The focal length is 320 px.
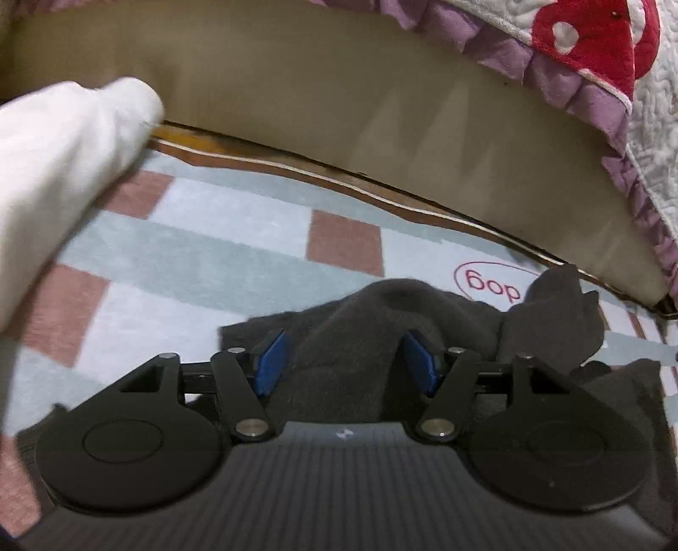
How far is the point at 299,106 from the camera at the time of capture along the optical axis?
1.015ft

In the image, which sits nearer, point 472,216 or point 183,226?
point 183,226

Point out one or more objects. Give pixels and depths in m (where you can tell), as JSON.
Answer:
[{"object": "checked rug", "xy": [212, 237], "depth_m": 0.229}, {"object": "dark knit sweater", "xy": [373, 339]}]

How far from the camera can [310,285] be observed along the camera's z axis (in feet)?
0.760

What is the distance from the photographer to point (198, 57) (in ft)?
0.877

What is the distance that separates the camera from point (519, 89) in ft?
0.853

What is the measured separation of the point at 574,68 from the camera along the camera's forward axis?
0.202m

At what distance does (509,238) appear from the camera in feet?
1.272

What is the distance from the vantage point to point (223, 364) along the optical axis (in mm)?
88

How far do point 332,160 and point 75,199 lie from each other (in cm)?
27.4

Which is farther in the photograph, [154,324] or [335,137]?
[335,137]

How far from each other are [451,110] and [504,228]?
18.3 centimetres

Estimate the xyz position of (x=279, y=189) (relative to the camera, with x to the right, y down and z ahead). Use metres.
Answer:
(-0.059, -0.072, 0.295)

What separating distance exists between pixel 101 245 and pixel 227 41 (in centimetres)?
24.0

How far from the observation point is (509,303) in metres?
0.301

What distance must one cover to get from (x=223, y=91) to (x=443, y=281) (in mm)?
311

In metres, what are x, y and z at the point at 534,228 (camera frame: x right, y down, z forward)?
(0.274, -0.049, 0.381)

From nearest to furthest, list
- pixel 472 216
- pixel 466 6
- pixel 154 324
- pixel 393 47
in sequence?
pixel 154 324 → pixel 466 6 → pixel 393 47 → pixel 472 216
